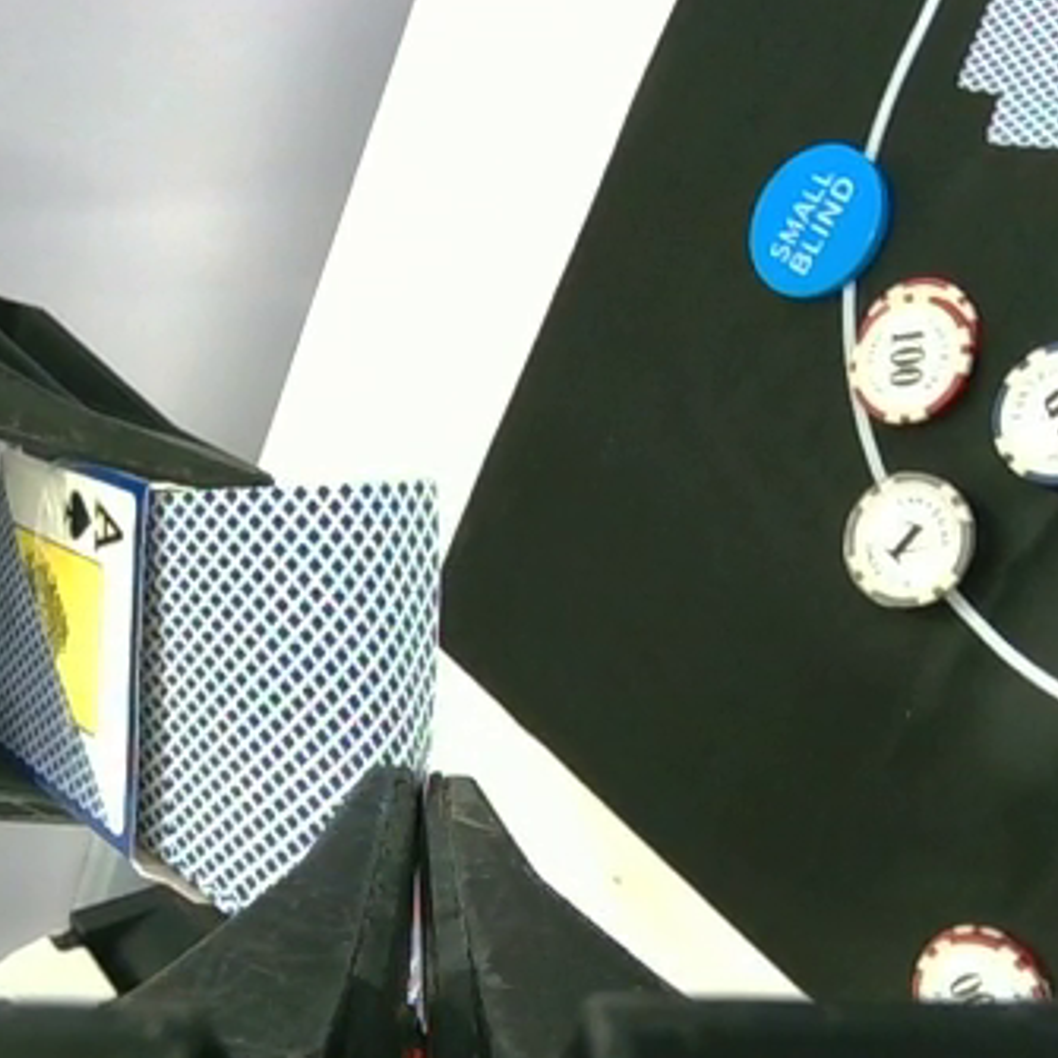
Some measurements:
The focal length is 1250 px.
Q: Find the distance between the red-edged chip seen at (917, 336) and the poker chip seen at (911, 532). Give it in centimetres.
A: 6.3 cm.
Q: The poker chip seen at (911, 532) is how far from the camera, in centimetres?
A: 36.9 cm.
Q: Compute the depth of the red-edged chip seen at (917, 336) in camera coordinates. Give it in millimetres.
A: 381 mm.
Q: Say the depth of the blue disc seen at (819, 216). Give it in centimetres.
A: 40.9 cm.
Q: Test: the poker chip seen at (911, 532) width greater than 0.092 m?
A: No.
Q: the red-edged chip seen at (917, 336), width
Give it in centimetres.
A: 3.7 cm.
